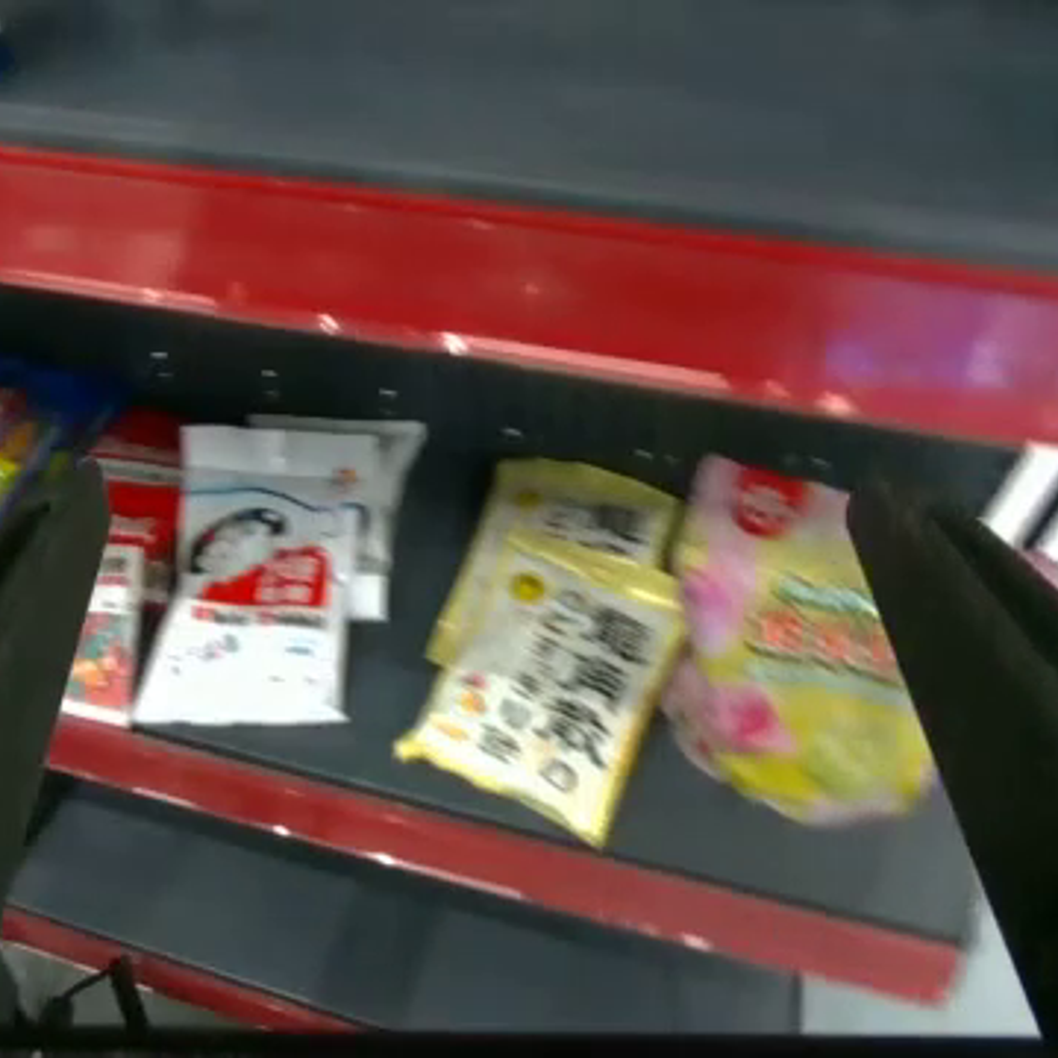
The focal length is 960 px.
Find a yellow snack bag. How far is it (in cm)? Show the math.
Pixel: (536, 715)
Edge pixels: (472, 639), (647, 717)
Span in the image = √((647 − 472)² + (717 − 639)²) = 192 px
Real span ≈ 11.7 cm
Depth = focal length × real span ÷ span in the image = 960 × 11.7 ÷ 192 = 58.5 cm
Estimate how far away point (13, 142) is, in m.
0.271
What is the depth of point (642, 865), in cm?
55.3
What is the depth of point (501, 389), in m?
0.710
